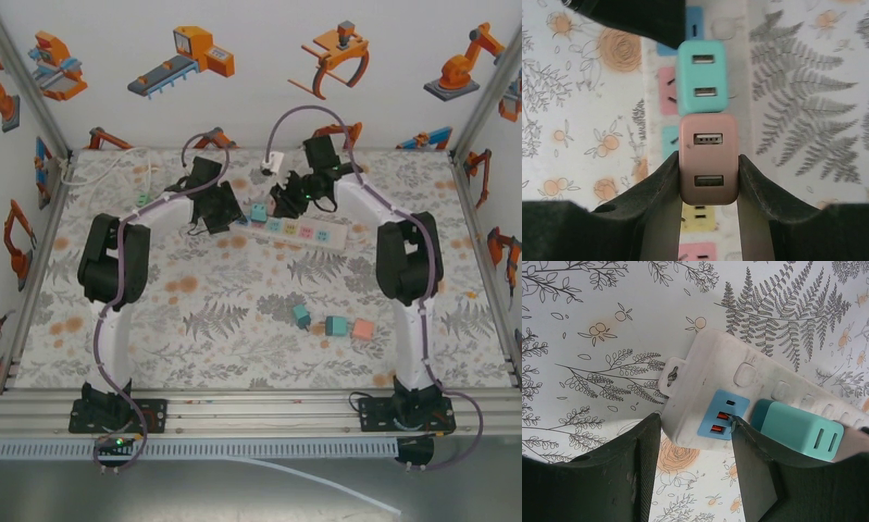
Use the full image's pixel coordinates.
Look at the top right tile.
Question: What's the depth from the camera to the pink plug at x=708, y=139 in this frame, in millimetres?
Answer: About 113 mm

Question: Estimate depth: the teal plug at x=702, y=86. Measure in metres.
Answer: About 0.148 m

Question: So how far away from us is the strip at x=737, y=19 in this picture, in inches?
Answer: About 7.6 in

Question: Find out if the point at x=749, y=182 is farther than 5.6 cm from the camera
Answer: Yes

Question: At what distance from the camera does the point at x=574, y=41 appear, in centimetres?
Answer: About 22.9 cm

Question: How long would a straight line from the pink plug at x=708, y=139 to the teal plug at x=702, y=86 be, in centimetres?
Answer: About 4.4 cm

